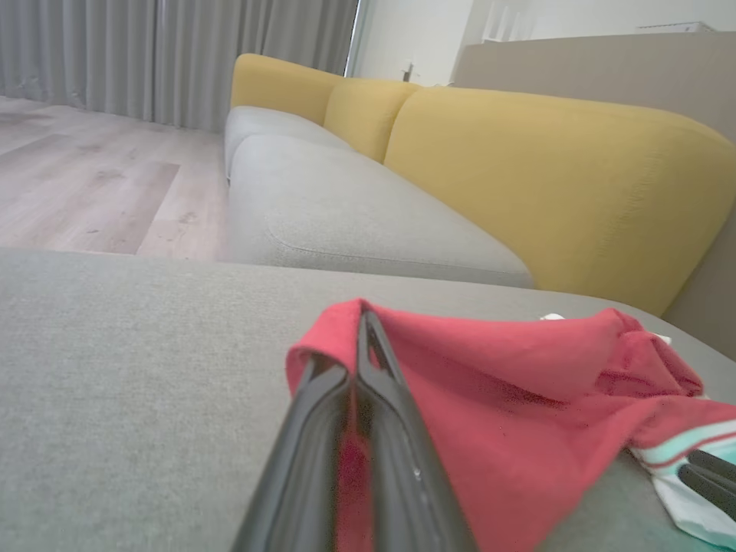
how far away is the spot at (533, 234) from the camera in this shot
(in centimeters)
83.2

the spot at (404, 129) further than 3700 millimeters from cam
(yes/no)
no

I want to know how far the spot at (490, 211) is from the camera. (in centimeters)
97.2

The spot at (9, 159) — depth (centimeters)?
150.5

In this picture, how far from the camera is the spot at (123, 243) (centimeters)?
109.6

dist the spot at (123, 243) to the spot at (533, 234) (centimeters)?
112.6

